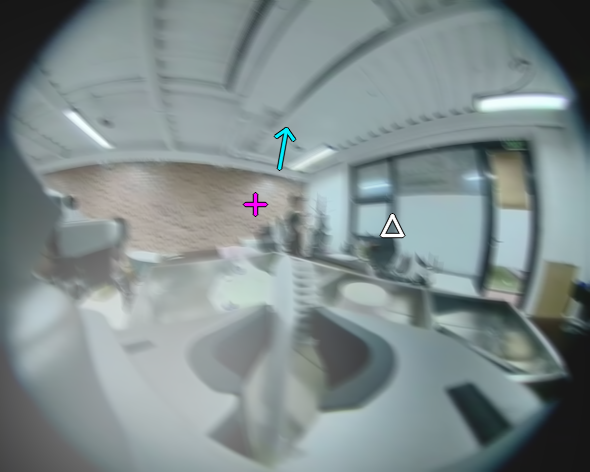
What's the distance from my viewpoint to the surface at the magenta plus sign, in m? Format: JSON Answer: {"answer_m": 3.53}
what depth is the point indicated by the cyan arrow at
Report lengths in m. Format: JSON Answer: {"answer_m": 2.21}
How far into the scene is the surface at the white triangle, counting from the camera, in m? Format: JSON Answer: {"answer_m": 2.35}
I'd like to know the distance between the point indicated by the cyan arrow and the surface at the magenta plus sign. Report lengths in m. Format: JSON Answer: {"answer_m": 1.94}
